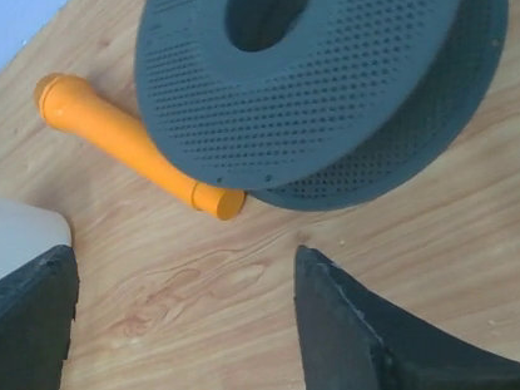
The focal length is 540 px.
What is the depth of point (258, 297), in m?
0.324
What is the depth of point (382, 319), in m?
0.091
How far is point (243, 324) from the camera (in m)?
0.327
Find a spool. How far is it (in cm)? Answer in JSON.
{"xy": [322, 34], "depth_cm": 24.9}
